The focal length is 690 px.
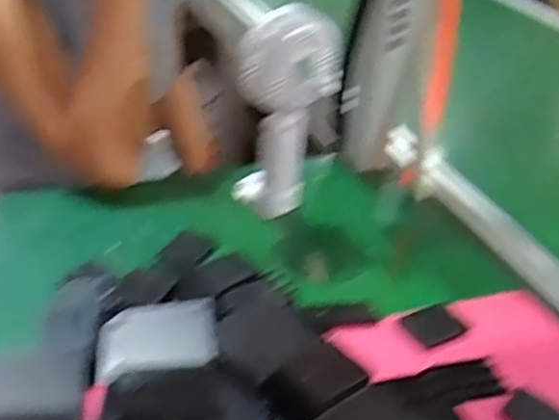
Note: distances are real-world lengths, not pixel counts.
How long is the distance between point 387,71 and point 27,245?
38.9 centimetres

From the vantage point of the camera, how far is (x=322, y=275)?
608 millimetres

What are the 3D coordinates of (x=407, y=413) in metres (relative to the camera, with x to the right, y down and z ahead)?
(0.085, 0.134, 0.448)

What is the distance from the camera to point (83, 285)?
539 mm

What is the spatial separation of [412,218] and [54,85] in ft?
1.314

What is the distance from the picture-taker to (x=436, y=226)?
710mm

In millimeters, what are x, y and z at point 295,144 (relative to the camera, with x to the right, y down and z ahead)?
(16, -63, 656)

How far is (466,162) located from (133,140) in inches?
55.89

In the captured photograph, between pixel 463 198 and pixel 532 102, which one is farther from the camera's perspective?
pixel 532 102

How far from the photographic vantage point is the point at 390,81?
71.6cm

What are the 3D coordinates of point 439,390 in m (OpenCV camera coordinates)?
(0.112, 0.127, 0.477)

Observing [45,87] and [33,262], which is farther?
[45,87]

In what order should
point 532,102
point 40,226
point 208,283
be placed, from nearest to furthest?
point 208,283
point 40,226
point 532,102

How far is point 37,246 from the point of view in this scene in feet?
2.002

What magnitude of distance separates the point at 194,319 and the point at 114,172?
0.829ft

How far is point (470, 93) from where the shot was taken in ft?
5.899

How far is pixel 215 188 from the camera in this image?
2.333 ft

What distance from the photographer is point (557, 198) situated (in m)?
1.697

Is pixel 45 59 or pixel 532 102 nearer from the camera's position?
pixel 45 59

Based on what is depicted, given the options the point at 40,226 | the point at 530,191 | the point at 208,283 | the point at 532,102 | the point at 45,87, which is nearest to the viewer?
the point at 208,283

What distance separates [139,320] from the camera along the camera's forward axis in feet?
1.543

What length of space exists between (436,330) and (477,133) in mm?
1394

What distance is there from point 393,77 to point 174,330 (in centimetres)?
38.4
